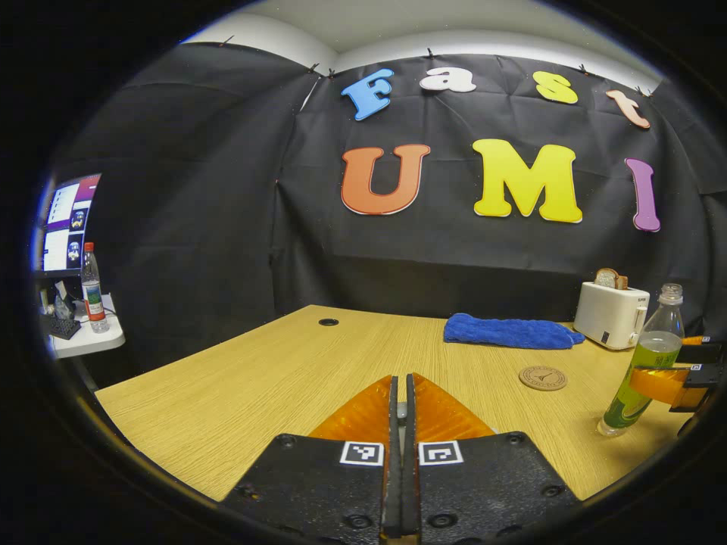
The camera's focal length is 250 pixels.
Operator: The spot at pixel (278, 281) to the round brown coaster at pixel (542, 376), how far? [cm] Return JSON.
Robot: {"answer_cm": 86}
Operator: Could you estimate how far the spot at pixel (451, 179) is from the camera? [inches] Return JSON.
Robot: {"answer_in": 25}
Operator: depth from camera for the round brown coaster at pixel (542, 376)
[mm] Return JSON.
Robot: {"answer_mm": 278}
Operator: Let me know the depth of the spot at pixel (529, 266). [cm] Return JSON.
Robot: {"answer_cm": 54}
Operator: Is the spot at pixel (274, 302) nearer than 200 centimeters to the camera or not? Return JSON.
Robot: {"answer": true}
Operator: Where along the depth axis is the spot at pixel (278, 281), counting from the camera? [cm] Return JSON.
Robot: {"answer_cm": 87}
